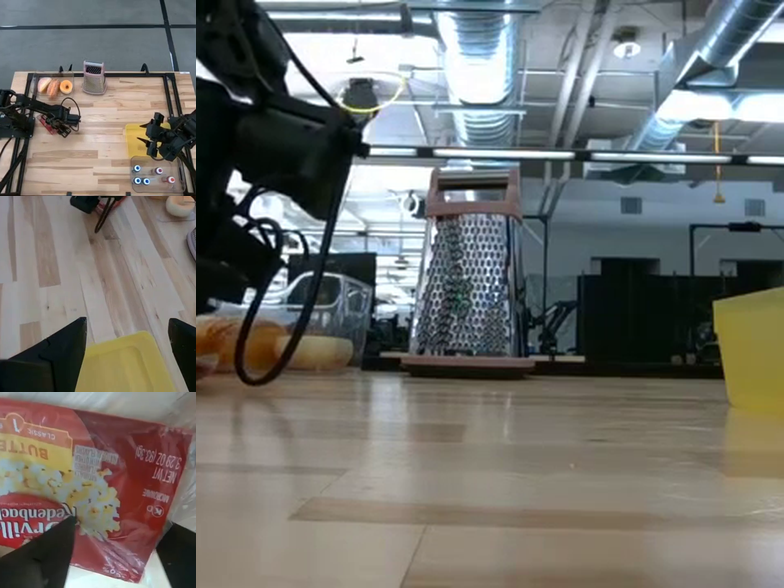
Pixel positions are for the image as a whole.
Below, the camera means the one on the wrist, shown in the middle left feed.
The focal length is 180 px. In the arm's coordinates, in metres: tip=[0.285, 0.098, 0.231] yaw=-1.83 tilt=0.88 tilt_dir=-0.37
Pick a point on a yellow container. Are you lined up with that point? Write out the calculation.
Yellow container: at (122, 365)
Going straight down, the gripper lands at: (100, 371)
Gap right in the picture ≈ 0.042 m
Gap up in the picture ≈ 0.012 m
Picture right, in the arm's axes = (cos(yaw), sin(yaw)) = (cos(-1.83), sin(-1.83)) = (-0.256, -0.967)
Picture up, in the arm's axes = (-sin(yaw), cos(yaw)) = (0.967, -0.256)
Move = gap right * picture right + gap up * picture up = 0.042 * (-0.256, -0.967) + 0.012 * (0.967, -0.256) = (0.001, -0.044) m
New position = tip + move = (0.285, 0.098) + (0.001, -0.044) = (0.286, 0.054) m
Length of the move = sqrt(0.001^2 + (-0.044)^2) = 0.044 m
Lined up (within 0.02 m)? 0.044 >= 0.02, so no
